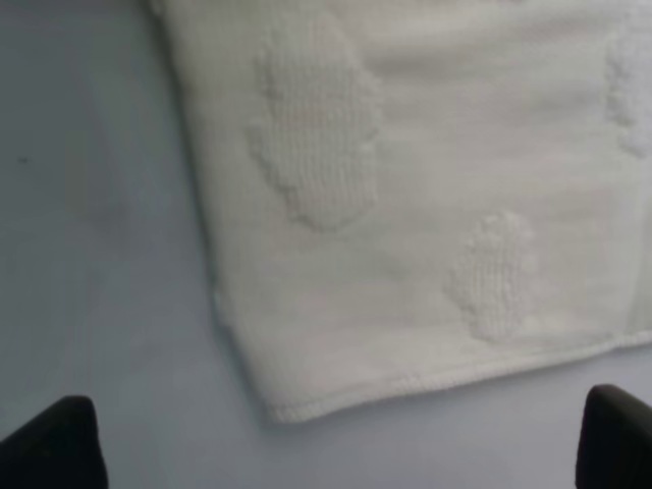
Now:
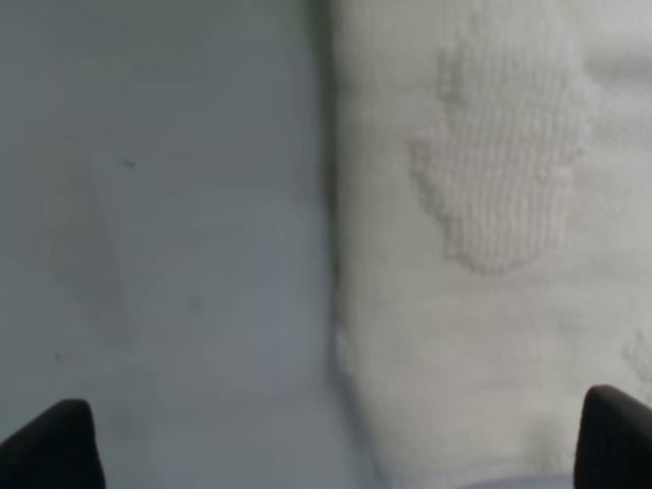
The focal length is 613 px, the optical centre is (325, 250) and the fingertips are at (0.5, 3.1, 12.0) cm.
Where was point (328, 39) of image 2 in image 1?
[170, 55]
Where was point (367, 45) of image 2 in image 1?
[199, 57]
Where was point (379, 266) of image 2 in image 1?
[238, 231]
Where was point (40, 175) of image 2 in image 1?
out of view
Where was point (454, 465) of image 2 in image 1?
[323, 393]
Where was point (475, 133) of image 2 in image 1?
[293, 120]
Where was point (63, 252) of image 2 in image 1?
out of view
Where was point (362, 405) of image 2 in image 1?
[241, 351]
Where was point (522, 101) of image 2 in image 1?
[323, 93]
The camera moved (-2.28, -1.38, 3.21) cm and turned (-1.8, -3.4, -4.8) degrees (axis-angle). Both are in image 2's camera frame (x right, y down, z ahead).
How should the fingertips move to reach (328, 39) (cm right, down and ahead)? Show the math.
Same point in image 1: (170, 55)
Lens distortion: small
Without the rotation = (170, 55) rotated by (1.8, 3.4, 4.8) degrees = (224, 25)
Disparity in x = 224 − 328 = -104 px
Pixels from centre = 224 − 325 = -101 px
Depth = (focal length × move right − pixels from centre × move ahead) / disparity = (613 × (-2.28) − (-101) × 3.21) / (-104) = (-1397.64 − (-324.21)) / (-104) = -1073.43 / (-104) = 10.3 cm
Right of the camera = (x − centre x) × depth / focal length = (328 − 325) × 10.3 / 613 = 0.1 cm
Down from the camera = (y − centre y) × depth / focal length = (39 − 250) × 10.3 / 613 = -3.5 cm
Offset = (right, down, depth) − fingertips = (0.1, -3.5, 10.3) − (0.5, 3.1, 12.0) = (-0.4, -6.6, -1.7) cm
Between the fingers? no
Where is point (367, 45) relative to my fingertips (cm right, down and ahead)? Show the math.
Same point in image 1: (199, 57)
Lens distortion: small
Without the rotation = (199, 57) rotated by (1.8, 3.4, 4.8) degrees = (253, 29)
Disparity in x = 253 − 367 = -114 px
Pixels from centre = 253 − 325 = -72 px
Depth = (focal length × move right − pixels from centre × move ahead) / disparity = (613 × (-2.28) − (-72) × 3.21) / (-114) = (-1397.64 − (-231.12)) / (-114) = -1166.52 / (-114) = 10.2 cm
Right of the camera = (x − centre x) × depth / focal length = (367 − 325) × 10.2 / 613 = 0.7 cm
Down from the camera = (y − centre y) × depth / focal length = (45 − 250) × 10.2 / 613 = -3.4 cm
Offset = (right, down, depth) − fingertips = (0.7, -3.4, 10.2) − (0.5, 3.1, 12.0) = (0.2, -6.5, -1.8) cm
Between the fingers? no
